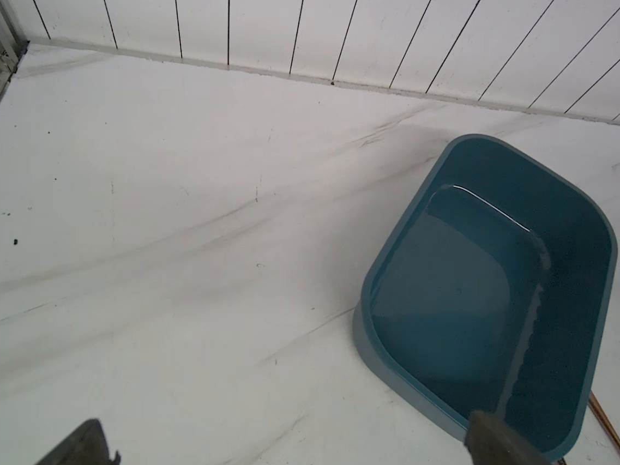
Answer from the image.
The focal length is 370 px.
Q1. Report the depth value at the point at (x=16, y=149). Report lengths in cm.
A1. Somewhere near 32.0 cm.

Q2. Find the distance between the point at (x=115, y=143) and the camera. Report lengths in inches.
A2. 13.5 in or so.

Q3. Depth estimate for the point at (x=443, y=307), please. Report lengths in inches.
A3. Looks like 13.7 in.

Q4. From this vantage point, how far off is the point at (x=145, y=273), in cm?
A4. About 29.7 cm.

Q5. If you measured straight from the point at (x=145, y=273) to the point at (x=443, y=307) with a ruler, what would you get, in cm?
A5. Close to 26.5 cm.

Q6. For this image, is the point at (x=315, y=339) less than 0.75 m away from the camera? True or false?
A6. true

